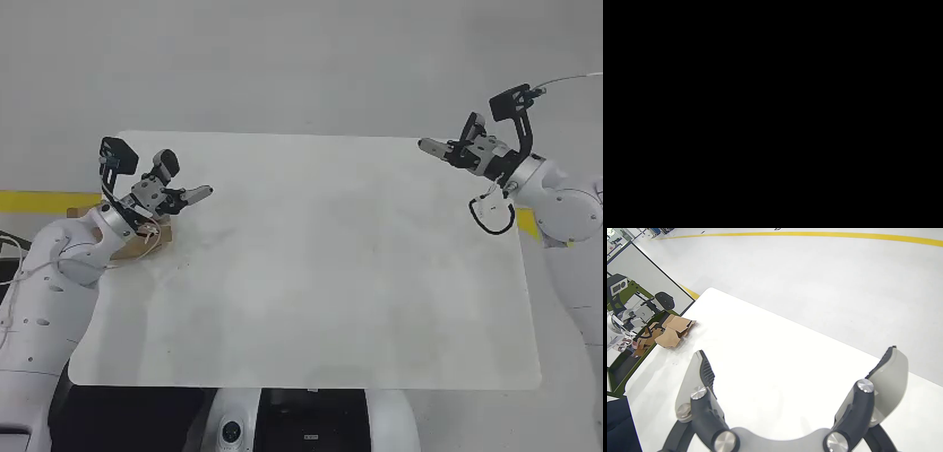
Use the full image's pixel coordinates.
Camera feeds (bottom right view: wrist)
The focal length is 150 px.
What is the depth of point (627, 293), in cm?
74.1
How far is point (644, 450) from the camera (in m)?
0.414
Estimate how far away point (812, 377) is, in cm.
35.1
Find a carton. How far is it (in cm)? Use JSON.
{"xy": [674, 333], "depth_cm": 59.3}
